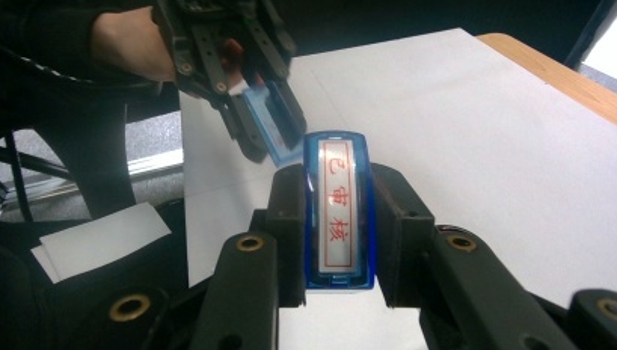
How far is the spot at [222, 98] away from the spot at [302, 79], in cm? approximately 30.8 cm
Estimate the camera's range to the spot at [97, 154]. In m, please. approximately 0.416 m
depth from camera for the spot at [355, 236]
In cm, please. approximately 9.0 cm
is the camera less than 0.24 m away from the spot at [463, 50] nope
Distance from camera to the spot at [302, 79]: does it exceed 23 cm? yep
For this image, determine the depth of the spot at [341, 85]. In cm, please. approximately 47.0 cm
